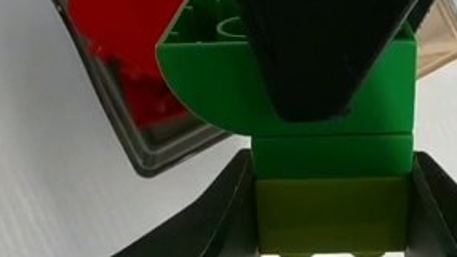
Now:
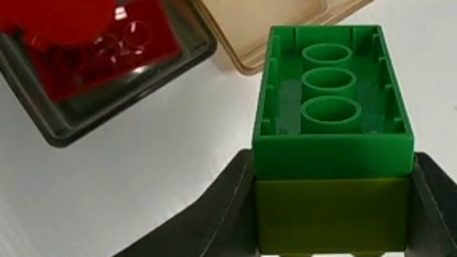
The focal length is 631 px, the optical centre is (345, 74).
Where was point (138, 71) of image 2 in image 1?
hidden
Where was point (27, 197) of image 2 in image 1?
[102, 214]
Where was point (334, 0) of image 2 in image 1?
hidden
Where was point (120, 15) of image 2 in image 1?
hidden
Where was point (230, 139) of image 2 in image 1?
hidden
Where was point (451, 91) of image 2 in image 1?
out of view
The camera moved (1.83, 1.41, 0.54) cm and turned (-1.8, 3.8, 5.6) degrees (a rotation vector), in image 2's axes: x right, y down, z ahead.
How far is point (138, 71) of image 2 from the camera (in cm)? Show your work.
Same point in image 1: hidden, so can't triangulate
Depth ≈ 30.0 cm
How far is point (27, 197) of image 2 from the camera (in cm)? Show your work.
Same point in image 1: (102, 214)
Lens distortion: small
Without the rotation = (102, 214) rotated by (1.8, -3.8, -5.6) degrees = (69, 222)
Shift in x = 69 - 27 = 42 px
Pixels from centre = 69 - 345 = -276 px
Depth = (focal length × move right - pixels from centre × move ahead) / shift = (631 × 1.83 - (-276) × 0.54) / 42 = (1154.73 - (-149.04)) / 42 = 1303.77 / 42 = 31.0 cm
